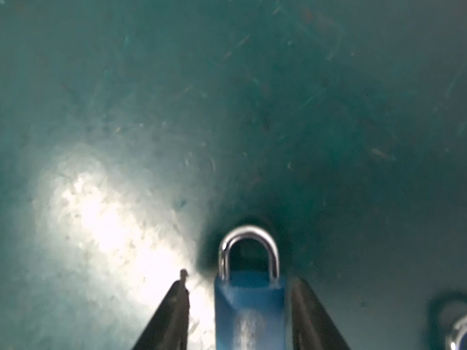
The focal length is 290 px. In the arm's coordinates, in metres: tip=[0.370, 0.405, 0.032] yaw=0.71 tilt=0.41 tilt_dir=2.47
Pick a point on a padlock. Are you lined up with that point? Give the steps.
Padlock: at (248, 293)
Where the gripper would land: (237, 292)
Error right in the image ≈ 0.004 m
Error up in the image ≈ 0.000 m
Image right, in the arm's axes = (cos(yaw), sin(yaw)) = (cos(0.71), sin(0.71)) = (0.758, 0.652)
Image up, in the arm's axes = (-sin(yaw), cos(yaw)) = (-0.652, 0.758)
Move = error right × image right + error up × image up = 0.004 × (0.758, 0.652) + 0.000 × (-0.652, 0.758) = (0.003, 0.003) m
Goal = tip + move = (0.370, 0.405) + (0.003, 0.003) = (0.373, 0.408) m
Length of the move = √(0.003² + 0.003²) = 0.004 m
Lined up (within 0.02 m)? 0.004 < 0.02, so yes
